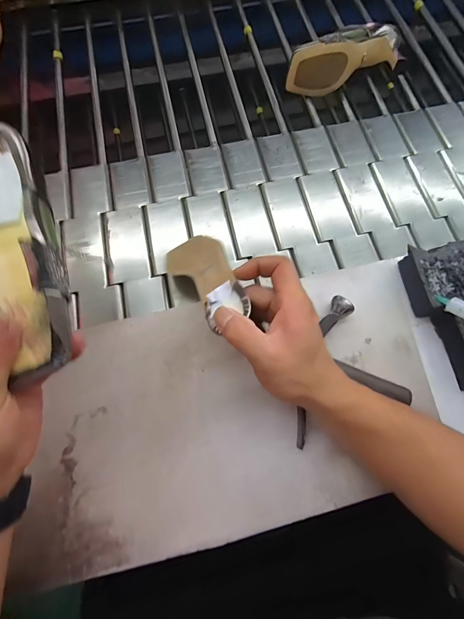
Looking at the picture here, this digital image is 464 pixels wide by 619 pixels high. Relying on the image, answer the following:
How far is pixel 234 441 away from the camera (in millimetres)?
342

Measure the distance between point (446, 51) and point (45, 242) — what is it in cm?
84.2

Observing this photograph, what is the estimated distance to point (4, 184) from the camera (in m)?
0.246

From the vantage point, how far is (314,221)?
1.623ft

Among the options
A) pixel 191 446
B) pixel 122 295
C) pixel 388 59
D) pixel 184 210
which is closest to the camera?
pixel 191 446

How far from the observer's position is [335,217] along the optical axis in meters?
0.495

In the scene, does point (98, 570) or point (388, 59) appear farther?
point (388, 59)

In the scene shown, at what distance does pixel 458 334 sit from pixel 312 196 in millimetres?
291

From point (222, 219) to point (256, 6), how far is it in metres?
0.539

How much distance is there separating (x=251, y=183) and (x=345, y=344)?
30.5 cm

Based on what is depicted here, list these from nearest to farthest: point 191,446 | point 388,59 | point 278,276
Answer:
point 278,276 → point 191,446 → point 388,59

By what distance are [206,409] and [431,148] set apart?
1.877 ft

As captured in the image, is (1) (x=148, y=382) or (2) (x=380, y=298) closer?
(1) (x=148, y=382)

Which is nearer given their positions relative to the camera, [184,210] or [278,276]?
[278,276]

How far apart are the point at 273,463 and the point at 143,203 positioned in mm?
414

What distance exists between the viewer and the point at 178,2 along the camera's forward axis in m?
0.669

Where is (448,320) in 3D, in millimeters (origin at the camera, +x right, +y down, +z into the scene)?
(244, 12, 352)

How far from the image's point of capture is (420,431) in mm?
274

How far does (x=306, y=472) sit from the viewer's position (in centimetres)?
33.2

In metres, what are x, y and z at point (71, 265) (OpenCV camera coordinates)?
(-0.232, -0.064, 0.453)

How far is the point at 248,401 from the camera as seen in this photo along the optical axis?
0.355 meters

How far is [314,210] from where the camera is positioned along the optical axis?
501 mm

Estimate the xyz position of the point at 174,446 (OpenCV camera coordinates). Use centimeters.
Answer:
(-6.1, 14.5, 33.2)
